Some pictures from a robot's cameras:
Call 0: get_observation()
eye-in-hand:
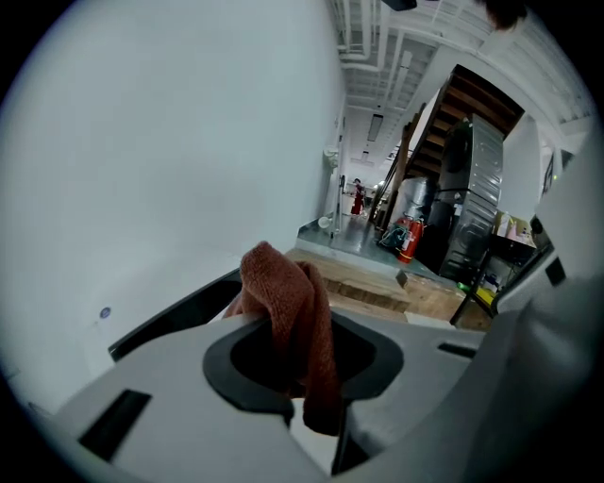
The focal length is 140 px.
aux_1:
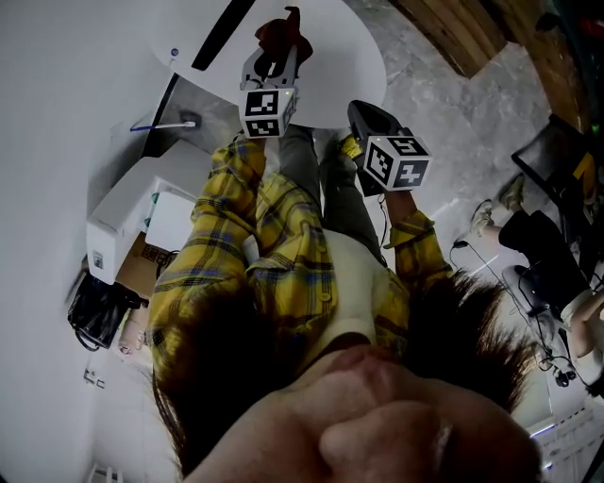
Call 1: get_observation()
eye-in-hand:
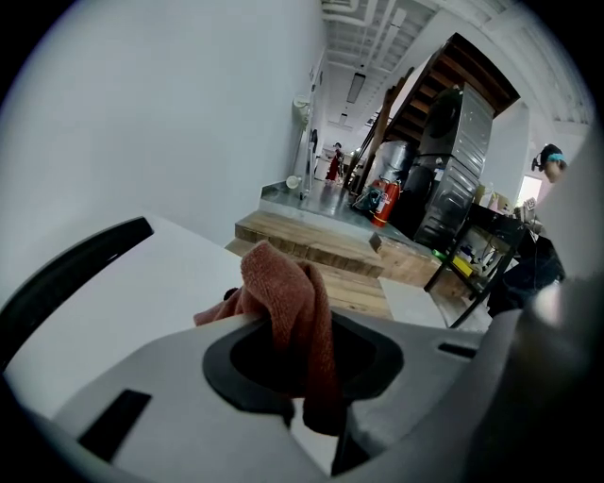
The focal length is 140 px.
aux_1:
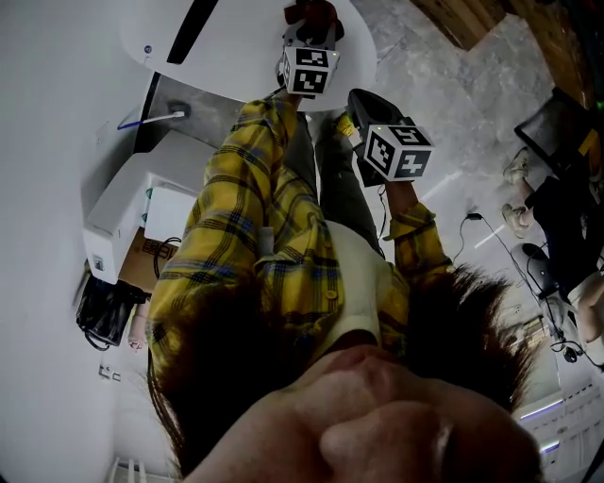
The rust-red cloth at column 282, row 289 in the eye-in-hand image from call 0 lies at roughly 84 mm from the camera.
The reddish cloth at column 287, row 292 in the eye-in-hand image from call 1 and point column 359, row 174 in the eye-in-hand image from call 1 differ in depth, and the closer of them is the reddish cloth at column 287, row 292 in the eye-in-hand image from call 1.
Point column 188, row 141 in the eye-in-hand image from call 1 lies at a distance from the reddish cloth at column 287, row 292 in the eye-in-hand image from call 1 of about 582 mm.
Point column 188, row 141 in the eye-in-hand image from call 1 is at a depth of 348 mm.
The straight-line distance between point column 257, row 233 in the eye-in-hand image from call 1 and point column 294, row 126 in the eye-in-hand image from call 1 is 1278 mm.
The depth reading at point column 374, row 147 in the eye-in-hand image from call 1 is 2230 mm.
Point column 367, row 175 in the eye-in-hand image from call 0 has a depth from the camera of 5214 mm.
